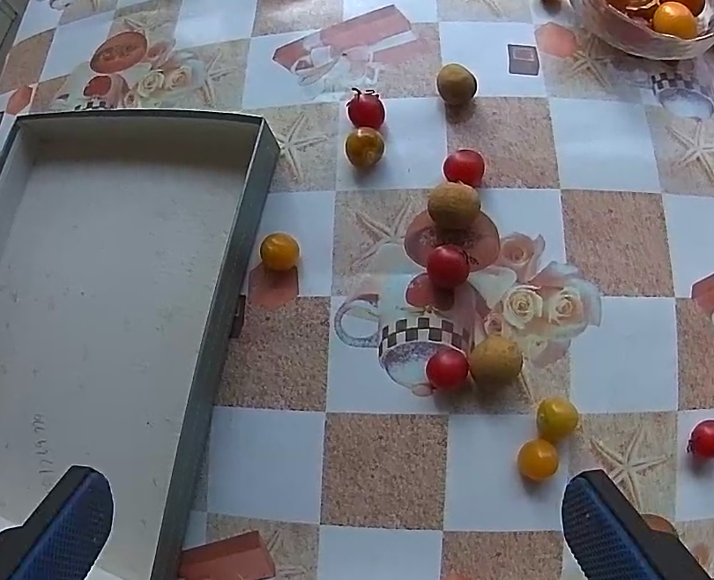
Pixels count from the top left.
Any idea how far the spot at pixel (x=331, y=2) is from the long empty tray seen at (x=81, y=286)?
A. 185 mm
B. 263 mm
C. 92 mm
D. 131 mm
B
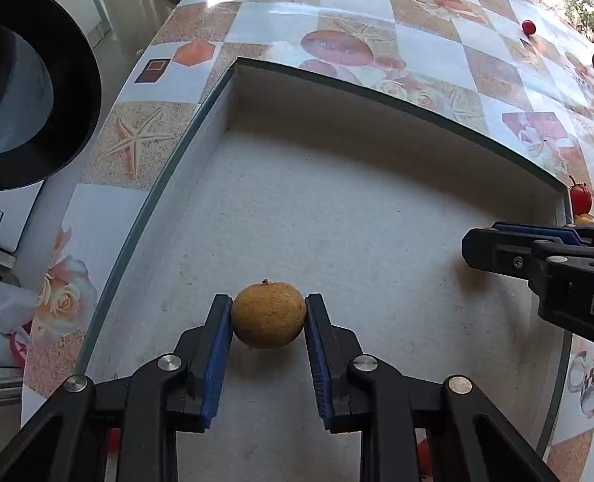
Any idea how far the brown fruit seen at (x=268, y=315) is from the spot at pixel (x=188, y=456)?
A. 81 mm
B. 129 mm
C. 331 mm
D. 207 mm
A
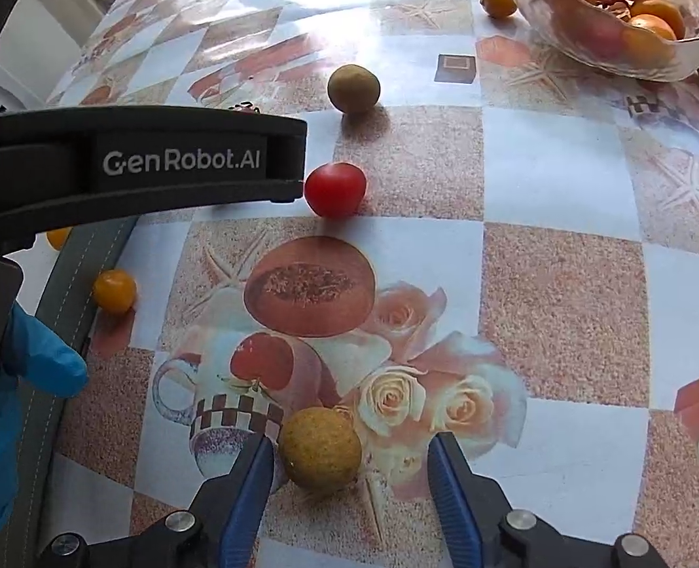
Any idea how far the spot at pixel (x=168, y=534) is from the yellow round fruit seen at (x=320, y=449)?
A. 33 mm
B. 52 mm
B
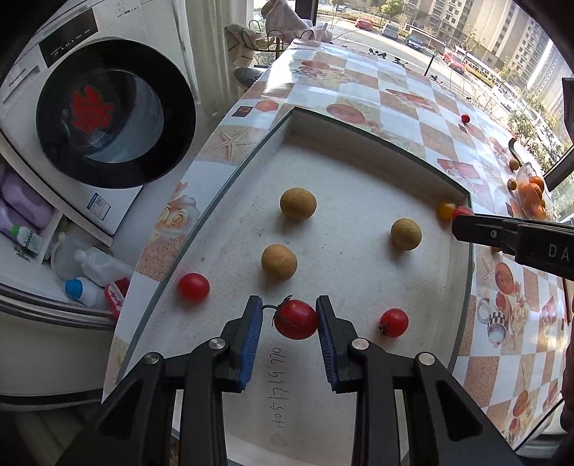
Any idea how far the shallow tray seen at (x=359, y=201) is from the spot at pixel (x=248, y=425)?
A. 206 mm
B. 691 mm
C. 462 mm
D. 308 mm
A
